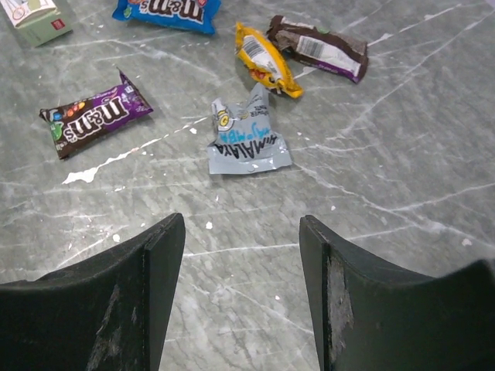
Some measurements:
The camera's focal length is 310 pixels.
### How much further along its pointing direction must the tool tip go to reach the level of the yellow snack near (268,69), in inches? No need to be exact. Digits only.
9

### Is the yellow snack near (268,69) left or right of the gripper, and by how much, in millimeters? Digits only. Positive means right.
19

